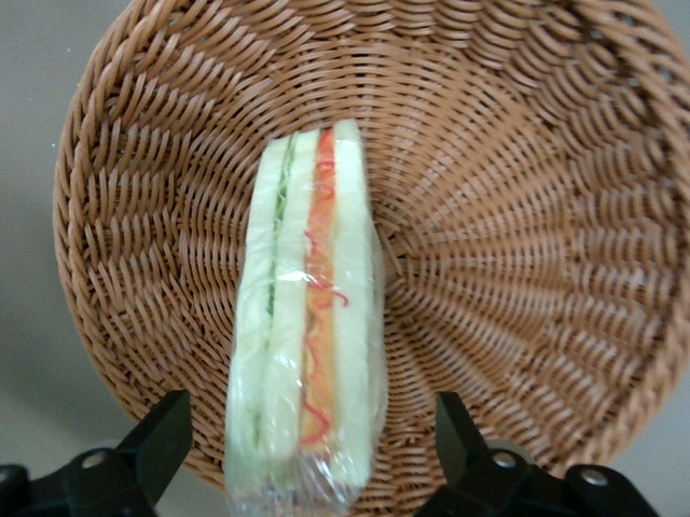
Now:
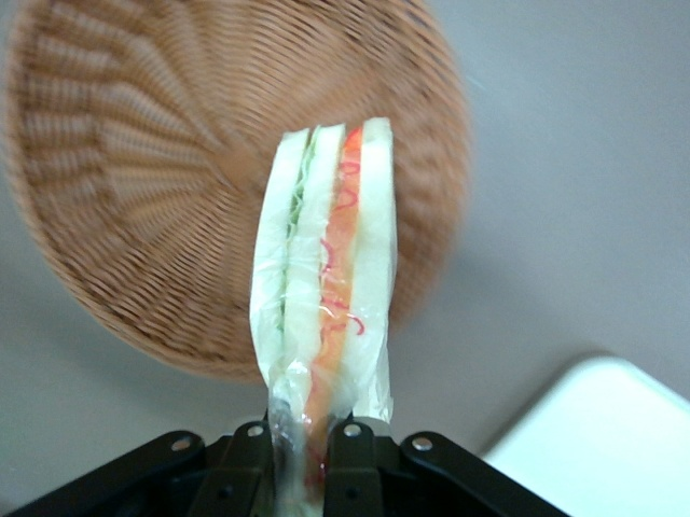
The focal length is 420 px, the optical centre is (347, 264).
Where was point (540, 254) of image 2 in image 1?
out of view
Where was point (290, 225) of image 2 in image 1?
moved
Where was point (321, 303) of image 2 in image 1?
moved
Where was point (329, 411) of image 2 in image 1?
moved
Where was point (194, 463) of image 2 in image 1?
on the gripper
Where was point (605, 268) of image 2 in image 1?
out of view
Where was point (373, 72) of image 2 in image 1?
[566, 171]
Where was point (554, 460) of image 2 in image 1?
out of view
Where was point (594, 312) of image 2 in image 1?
out of view
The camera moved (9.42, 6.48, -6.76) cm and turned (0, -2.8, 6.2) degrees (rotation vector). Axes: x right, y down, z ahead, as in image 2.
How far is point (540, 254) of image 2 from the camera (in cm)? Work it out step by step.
Match in image 1: out of view, so can't triangulate
Depth by eye ≈ 30.0 cm
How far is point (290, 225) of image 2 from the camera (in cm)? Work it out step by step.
Match in image 1: it moved, so can't triangulate
Depth by eye ≈ 15.8 cm
